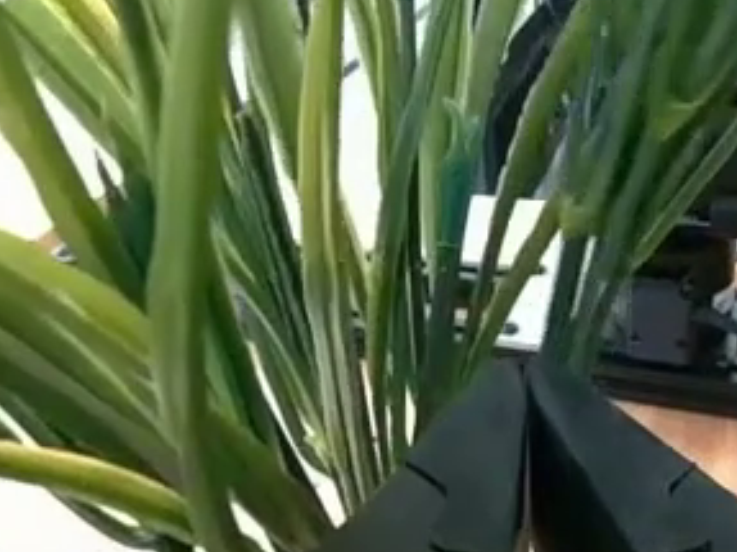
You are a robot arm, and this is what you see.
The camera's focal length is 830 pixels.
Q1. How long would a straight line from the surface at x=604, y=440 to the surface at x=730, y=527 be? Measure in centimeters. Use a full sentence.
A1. The actual distance between the surface at x=604, y=440 and the surface at x=730, y=527 is close to 1.8 cm.

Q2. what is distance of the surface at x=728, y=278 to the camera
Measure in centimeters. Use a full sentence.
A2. Along the camera's viewing axis, the surface at x=728, y=278 is 34.1 cm out.

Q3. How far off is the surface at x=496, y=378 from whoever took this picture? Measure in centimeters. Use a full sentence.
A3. The estimated depth of the surface at x=496, y=378 from the camera is 9.5 cm.

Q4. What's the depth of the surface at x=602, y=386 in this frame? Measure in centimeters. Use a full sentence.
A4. The surface at x=602, y=386 has a depth from the camera of 37.6 cm.

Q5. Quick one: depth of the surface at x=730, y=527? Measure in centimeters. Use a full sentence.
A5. Seen from the camera, the surface at x=730, y=527 lies at a depth of 6.2 cm.

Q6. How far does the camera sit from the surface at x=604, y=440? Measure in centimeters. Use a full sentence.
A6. The depth at the surface at x=604, y=440 is 7.8 cm.

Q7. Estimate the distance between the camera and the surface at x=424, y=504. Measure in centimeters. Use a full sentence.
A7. The depth at the surface at x=424, y=504 is 6.7 cm.

